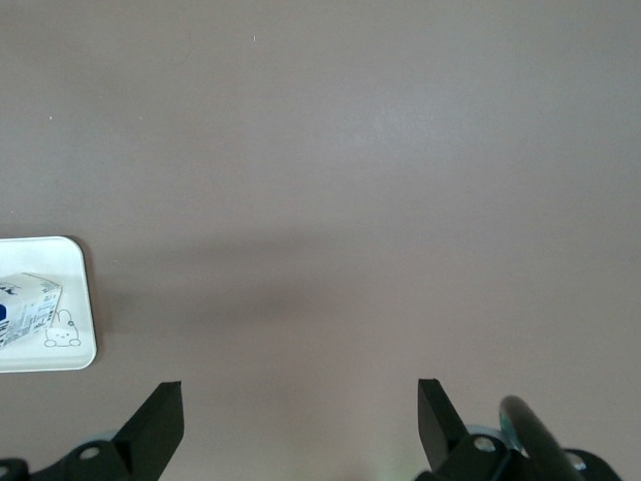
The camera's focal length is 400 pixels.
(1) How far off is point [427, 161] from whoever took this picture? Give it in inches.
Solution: ~23.1 in
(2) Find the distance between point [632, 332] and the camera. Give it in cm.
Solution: ~61.9 cm
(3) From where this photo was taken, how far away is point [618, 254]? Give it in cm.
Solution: ~59.9 cm
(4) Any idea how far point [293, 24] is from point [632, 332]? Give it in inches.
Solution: ~27.6 in
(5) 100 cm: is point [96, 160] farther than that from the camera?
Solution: no
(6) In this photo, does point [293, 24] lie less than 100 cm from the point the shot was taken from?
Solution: yes
